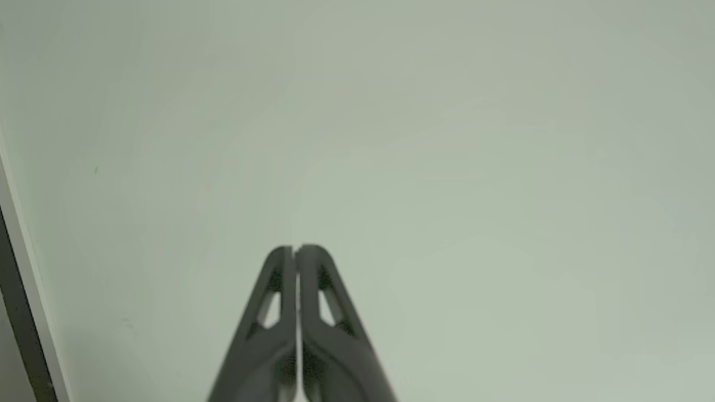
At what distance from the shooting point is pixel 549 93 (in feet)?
2.277

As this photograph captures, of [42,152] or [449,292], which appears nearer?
[42,152]

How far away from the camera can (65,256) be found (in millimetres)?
730

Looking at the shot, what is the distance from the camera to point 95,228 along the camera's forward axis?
71.4cm

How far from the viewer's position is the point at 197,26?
61.1 centimetres

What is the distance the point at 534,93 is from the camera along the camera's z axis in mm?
692

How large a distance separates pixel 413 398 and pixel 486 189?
416mm

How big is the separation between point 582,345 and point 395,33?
0.610 meters

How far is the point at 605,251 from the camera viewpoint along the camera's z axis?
0.807m

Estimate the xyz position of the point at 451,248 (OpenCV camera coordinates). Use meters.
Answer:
(0.140, 0.073, 0.785)

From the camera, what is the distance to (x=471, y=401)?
0.923 metres

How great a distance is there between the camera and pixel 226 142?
678 mm

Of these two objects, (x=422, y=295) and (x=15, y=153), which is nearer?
(x=15, y=153)

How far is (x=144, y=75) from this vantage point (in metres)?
0.629

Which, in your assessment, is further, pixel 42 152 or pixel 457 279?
pixel 457 279

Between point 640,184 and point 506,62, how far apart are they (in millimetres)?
276

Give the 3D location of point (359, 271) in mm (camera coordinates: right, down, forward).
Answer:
(2, 110, 786)

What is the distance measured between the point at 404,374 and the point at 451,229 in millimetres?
293

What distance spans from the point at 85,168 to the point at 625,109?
74.6cm

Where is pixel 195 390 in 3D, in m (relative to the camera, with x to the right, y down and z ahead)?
(-0.294, 0.346, 0.864)

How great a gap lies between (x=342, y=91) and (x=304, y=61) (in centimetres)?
6.4
